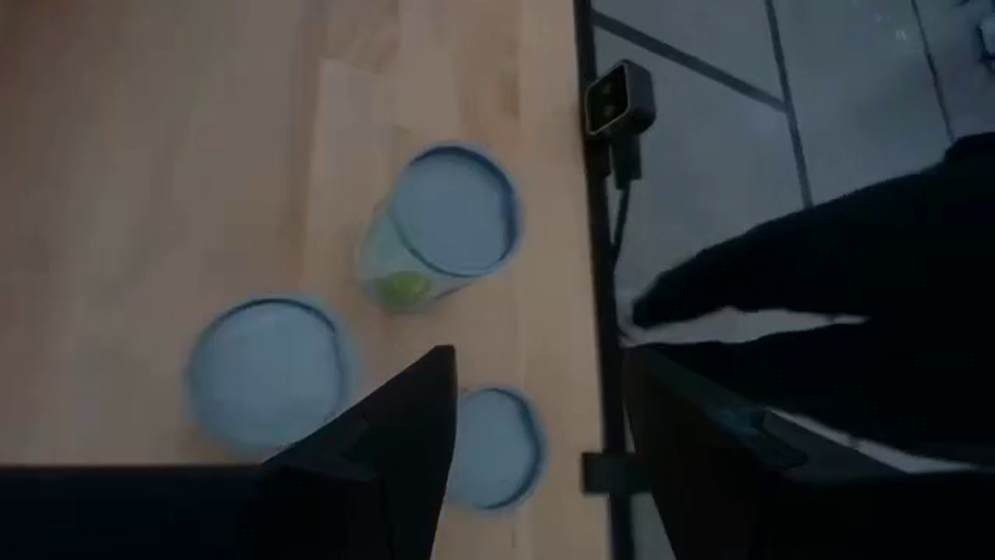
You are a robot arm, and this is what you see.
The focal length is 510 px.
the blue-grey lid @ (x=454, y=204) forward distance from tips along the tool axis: 13.6 centimeters
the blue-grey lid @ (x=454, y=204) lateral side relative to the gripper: left
